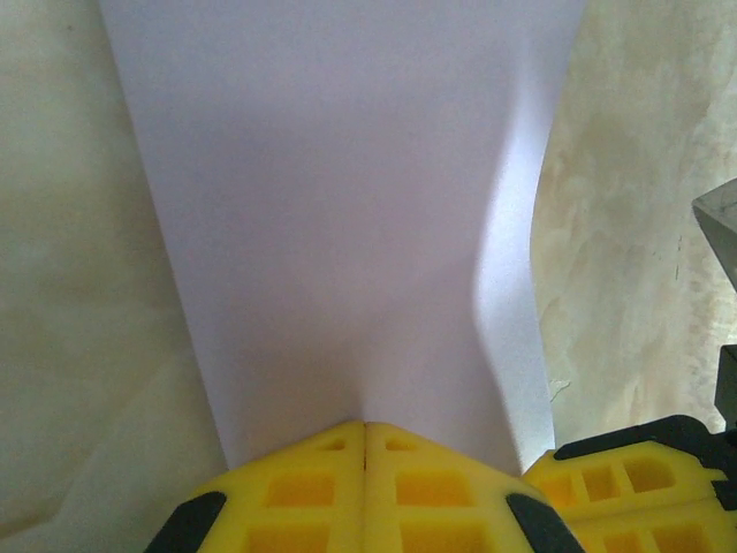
Of the spot at pixel 720,31 and the spot at pixel 279,453, the camera is farther from the spot at pixel 720,31.
In camera coordinates, the spot at pixel 500,351 has a depth of 12.2 cm.
Along the camera's viewing axis, the spot at pixel 470,429 is 11.8 cm out.
